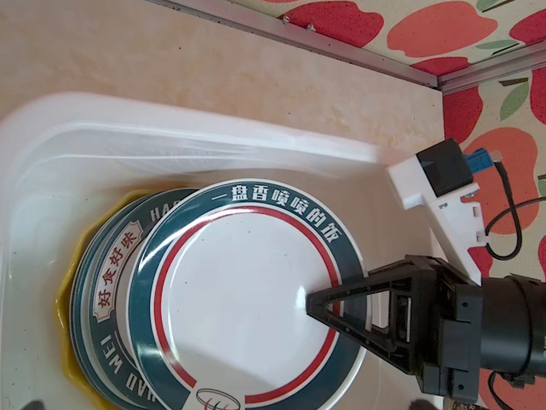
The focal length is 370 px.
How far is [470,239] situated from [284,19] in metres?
0.361

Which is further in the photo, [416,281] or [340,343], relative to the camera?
[340,343]

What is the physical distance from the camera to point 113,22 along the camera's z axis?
0.327 meters

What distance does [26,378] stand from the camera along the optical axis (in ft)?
0.855

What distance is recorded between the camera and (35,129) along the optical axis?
0.128 m

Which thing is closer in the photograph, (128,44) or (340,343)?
(340,343)

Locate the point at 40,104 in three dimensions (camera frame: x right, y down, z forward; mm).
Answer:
(-89, -36, 130)

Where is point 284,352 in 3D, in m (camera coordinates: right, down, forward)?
(0.006, 0.097, 0.260)

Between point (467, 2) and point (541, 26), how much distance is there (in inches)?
7.20

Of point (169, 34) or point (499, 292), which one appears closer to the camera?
point (499, 292)

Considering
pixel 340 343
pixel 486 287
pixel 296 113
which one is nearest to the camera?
pixel 486 287

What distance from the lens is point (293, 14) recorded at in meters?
0.500

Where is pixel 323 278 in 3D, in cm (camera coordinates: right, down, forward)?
(3.5, 5.0, 27.3)

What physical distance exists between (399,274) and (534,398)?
670 mm

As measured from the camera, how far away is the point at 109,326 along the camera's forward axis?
0.864ft

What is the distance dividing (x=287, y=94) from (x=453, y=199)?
0.849ft

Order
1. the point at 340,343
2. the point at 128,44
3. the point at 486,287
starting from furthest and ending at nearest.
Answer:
1. the point at 128,44
2. the point at 340,343
3. the point at 486,287

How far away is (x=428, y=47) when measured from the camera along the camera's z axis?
66.4 cm

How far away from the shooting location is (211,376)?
0.775ft

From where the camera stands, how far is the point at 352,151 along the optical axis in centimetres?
26.6

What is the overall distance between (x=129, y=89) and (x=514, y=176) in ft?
2.332

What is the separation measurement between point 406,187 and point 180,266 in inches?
6.68

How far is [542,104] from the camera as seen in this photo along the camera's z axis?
2.329ft
